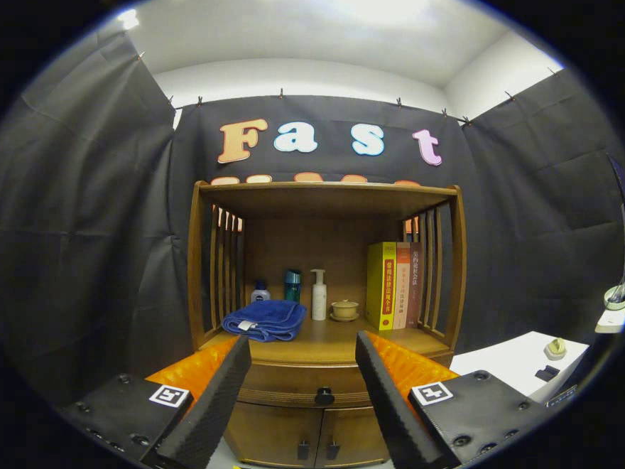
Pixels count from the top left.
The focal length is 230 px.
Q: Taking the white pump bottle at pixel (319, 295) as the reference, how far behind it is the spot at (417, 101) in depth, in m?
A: The spot at (417, 101) is 1.06 m farther back.
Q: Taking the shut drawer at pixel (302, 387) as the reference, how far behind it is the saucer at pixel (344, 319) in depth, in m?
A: The saucer at pixel (344, 319) is 0.31 m farther back.
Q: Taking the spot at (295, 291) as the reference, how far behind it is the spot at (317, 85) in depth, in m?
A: The spot at (317, 85) is 0.98 m farther back.
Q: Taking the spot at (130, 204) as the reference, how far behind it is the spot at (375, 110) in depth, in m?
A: The spot at (375, 110) is 0.79 m farther back.
